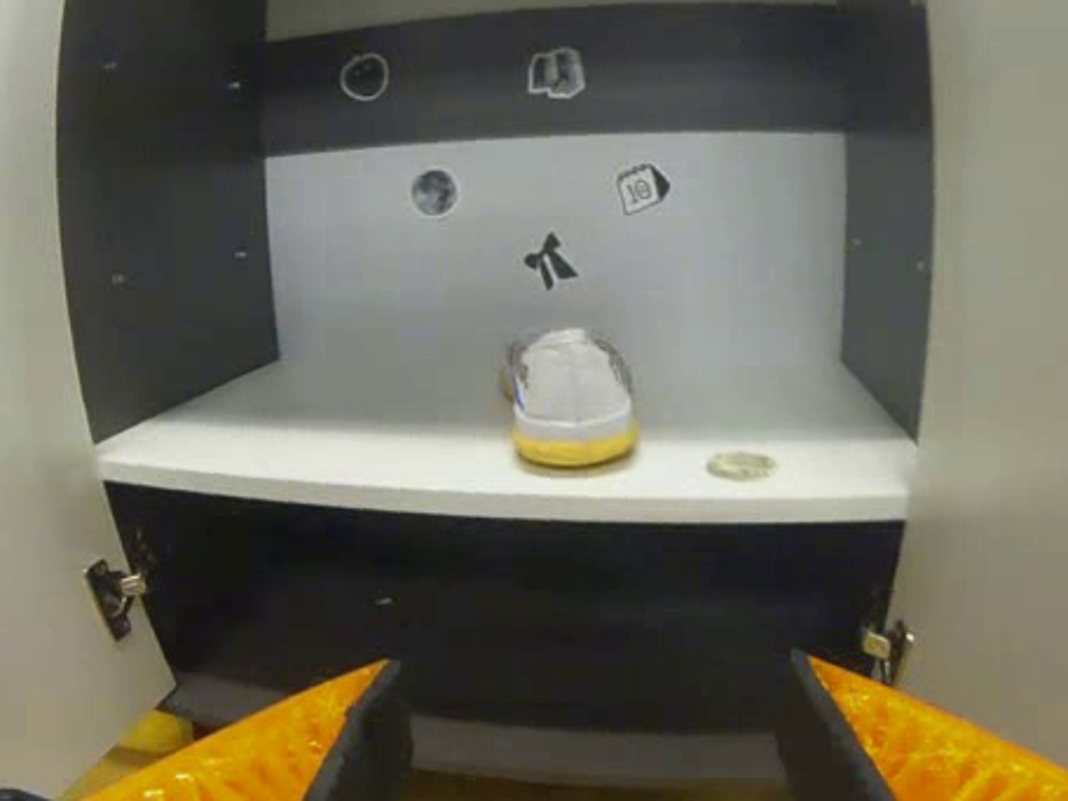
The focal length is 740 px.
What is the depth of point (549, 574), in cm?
58.3
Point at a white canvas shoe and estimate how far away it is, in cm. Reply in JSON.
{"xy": [593, 413], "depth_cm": 35.1}
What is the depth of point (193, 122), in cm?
47.7
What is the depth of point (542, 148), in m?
0.572
